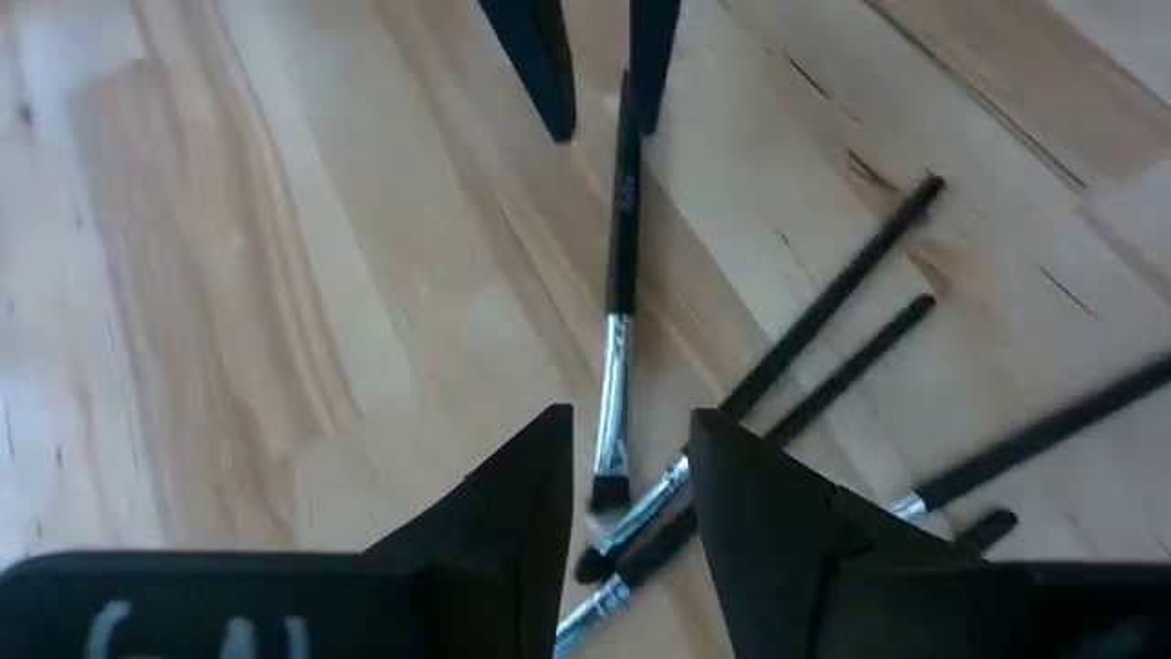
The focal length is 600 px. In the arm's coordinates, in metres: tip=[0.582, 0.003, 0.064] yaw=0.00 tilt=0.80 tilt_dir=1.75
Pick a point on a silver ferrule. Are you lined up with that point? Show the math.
Silver ferrule: pixel (612, 464)
Spot straight below the gripper: (660, 480)
Gap right in the picture ≈ -0.011 m
Gap up in the picture ≈ 0.004 m
Picture right, in the arm's axes = (cos(yaw), sin(yaw)) = (cos(0.00), sin(0.00)) = (1.000, 0.000)
Picture up, in the arm's axes = (-sin(yaw), cos(yaw)) = (0.000, 1.000)
Move = gap right * picture right + gap up * picture up = -0.011 * (1.000, 0.000) + 0.004 * (0.000, 1.000) = (-0.011, 0.004) m
Goal = tip + move = (0.582, 0.003) + (-0.011, 0.004) = (0.571, 0.007) m
Length of the move = sqrt((-0.011)^2 + 0.004^2) = 0.012 m
Lined up (within 0.02 m)? 0.012 < 0.02, so yes
